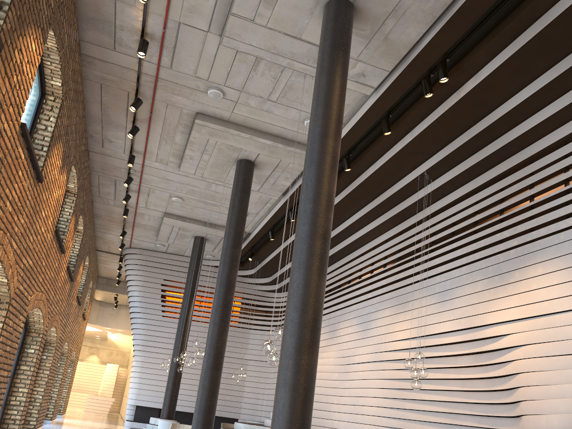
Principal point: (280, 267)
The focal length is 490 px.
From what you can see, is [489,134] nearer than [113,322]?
Yes

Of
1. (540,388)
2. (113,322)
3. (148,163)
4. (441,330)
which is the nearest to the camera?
(540,388)

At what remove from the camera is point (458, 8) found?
5.68m

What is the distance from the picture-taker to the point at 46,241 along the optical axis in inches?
325

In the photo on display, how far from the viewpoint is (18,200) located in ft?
19.4

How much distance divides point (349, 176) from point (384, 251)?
2.20 m

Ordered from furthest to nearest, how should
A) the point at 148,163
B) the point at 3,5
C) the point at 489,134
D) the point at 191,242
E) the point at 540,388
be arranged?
1. the point at 191,242
2. the point at 148,163
3. the point at 489,134
4. the point at 540,388
5. the point at 3,5

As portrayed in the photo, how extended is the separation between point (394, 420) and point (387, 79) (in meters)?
6.11

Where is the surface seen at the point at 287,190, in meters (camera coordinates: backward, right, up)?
(-11.69, 0.18, 1.83)

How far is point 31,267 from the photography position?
24.8ft

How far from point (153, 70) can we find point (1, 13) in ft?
12.2

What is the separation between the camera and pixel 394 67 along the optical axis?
683 cm

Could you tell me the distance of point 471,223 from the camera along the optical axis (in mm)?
8267

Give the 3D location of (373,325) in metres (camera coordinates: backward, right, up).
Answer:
(-10.59, 2.00, -1.24)

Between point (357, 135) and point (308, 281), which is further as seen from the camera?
point (357, 135)

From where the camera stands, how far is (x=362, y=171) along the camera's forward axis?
9617 millimetres

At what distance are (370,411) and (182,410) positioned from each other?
8423 mm

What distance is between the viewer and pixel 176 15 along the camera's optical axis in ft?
21.7

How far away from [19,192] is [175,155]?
4.82m

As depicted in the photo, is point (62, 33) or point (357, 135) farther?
point (357, 135)

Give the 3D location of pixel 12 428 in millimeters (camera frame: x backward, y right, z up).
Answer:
(-9566, -5200, -3126)

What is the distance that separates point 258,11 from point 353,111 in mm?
2549

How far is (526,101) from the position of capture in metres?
6.53
